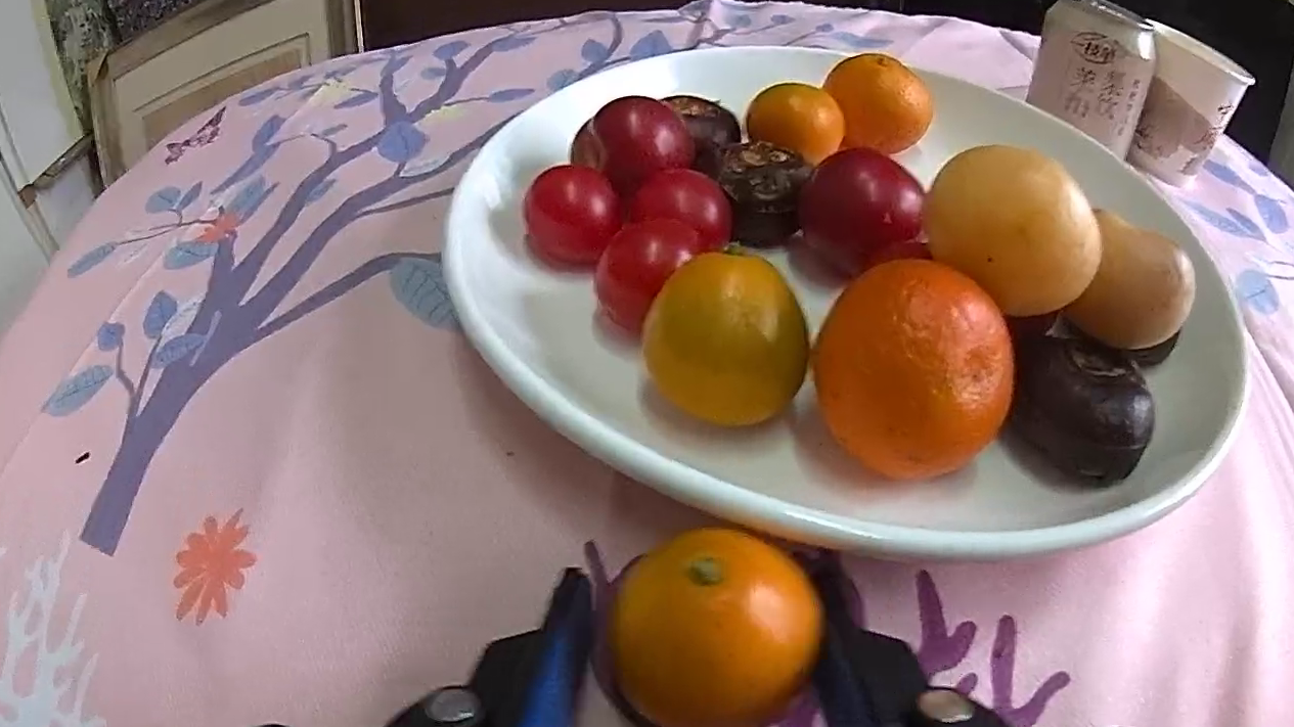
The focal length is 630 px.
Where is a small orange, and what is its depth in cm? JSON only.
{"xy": [716, 635], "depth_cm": 9.1}
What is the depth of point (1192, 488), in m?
0.103
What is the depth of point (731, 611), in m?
0.092
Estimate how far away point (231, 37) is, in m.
0.686
